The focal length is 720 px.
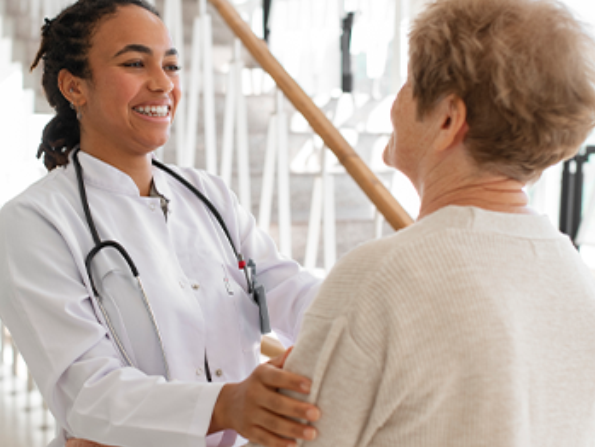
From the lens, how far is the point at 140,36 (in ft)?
4.19

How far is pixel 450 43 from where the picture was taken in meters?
0.80

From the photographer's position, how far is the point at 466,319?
74cm

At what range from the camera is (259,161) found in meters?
3.29

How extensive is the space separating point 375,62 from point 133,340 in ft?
10.4

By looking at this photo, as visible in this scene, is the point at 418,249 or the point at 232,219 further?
the point at 232,219

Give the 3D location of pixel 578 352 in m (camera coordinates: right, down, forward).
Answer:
(0.32, 0.15, 0.85)

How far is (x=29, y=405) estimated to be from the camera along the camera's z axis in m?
3.30

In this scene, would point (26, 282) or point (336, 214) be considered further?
point (336, 214)

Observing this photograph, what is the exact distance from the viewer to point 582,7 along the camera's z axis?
420 centimetres

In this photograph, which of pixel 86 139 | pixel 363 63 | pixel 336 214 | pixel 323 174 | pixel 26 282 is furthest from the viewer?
pixel 363 63

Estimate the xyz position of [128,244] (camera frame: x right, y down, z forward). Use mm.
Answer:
(-289, 36, 1221)

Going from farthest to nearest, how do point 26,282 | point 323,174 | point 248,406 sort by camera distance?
point 323,174 → point 26,282 → point 248,406

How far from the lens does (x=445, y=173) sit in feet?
2.82

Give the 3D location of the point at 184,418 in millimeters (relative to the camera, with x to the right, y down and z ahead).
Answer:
(-156, 271, 997)

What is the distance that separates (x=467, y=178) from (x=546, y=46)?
16 cm

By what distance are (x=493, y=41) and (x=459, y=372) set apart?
0.35 metres

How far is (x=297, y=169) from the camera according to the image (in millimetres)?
3274

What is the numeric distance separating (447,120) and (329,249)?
5.12 ft

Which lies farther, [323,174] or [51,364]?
[323,174]

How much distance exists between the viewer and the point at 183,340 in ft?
3.93

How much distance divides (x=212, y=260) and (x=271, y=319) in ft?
0.72

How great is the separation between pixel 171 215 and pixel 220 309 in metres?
0.20
